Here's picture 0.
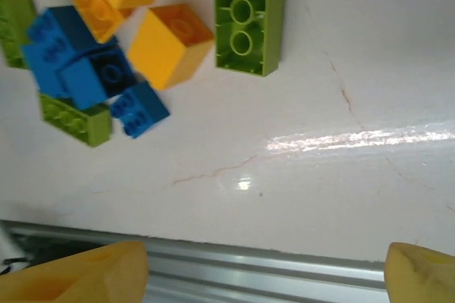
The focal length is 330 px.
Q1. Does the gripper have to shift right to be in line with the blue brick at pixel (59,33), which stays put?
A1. No.

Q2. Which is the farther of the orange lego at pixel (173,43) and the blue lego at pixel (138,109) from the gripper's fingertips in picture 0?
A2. The blue lego.

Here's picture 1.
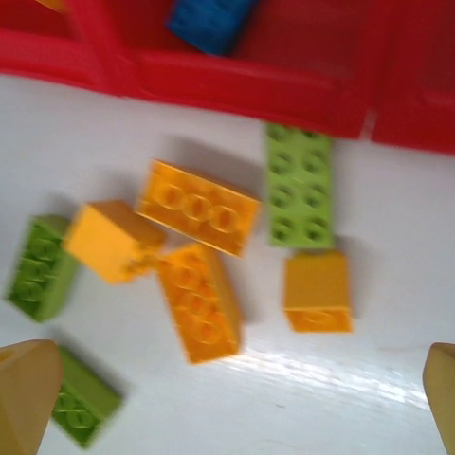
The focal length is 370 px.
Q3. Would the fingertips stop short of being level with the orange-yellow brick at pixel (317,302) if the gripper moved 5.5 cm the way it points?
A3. Yes.

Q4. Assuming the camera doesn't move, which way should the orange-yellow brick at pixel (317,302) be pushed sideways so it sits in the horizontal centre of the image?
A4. Left.

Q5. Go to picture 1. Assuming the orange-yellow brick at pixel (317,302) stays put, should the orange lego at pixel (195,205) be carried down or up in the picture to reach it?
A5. Down.

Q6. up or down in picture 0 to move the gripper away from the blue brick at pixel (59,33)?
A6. Down.

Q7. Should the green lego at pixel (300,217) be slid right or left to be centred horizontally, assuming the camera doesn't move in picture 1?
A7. Left.

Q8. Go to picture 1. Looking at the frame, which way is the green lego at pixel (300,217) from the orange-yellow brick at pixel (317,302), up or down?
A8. Up.

